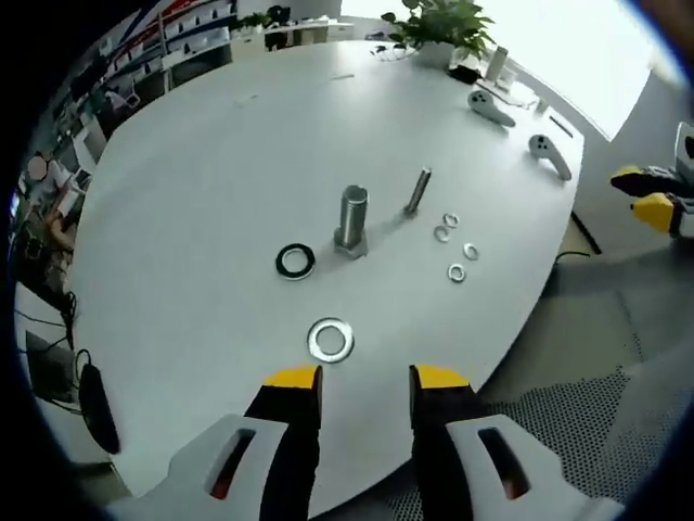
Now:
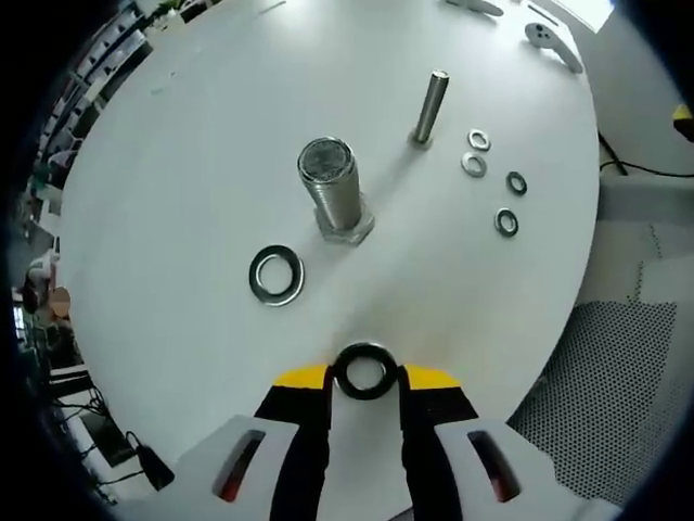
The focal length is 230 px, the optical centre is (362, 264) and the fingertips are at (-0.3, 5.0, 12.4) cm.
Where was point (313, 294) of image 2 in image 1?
[317, 281]
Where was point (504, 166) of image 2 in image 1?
[465, 240]
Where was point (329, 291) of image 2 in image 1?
[327, 281]
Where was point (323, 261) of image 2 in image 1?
[329, 262]
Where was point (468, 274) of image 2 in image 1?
[421, 298]
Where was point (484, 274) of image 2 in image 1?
[432, 301]
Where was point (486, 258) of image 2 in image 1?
[436, 294]
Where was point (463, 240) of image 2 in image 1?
[422, 277]
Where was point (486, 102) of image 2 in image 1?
[467, 196]
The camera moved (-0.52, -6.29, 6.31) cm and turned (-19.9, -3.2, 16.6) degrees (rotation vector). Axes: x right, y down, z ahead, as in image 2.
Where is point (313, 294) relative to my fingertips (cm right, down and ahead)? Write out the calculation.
In image 1: (317, 281)
Lens distortion: small
Without the rotation = (317, 281) rotated by (19.9, 3.2, -16.6) degrees = (324, 212)
Shift in y = 212 − 294 = -82 px
Pixels from centre = 212 − 264 = -52 px
Depth = (focal length × move down − pixels from centre × move ahead) ÷ shift = (230 × (-6.29) − (-52) × 6.31) ÷ (-82) = (-1446.7 − (-328.12)) ÷ (-82) = -1118.58 ÷ (-82) = 13.6 cm
Right of the camera = (x − centre x) × depth ÷ focal length = (313 − 362) × 13.6 ÷ 230 = -2.9 cm
Down from the camera = (y − centre y) × depth ÷ focal length = (294 − 264) × 13.6 ÷ 230 = 1.8 cm
From the fingertips = (right, down, depth) − fingertips = (-2.9, 1.8, 13.6) − (-0.3, 5.0, 12.4) = (-2.6, -3.2, 1.2) cm
If I closed now, would that point be between the fingertips? no
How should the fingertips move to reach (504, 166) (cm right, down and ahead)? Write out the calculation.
In image 1: (465, 240)
Lens distortion: too large to triangulate
Estimated depth ≈ 14.0 cm
Right of the camera ≈ 10.9 cm
Down from the camera ≈ -7.5 cm
From the fingertips = (right, down, depth) − fingertips = (10.9, -7.5, 14.0) − (-0.3, 5.0, 12.4) = (11.2, -12.5, 1.6) cm
If I closed now, would that point be between the fingertips? no
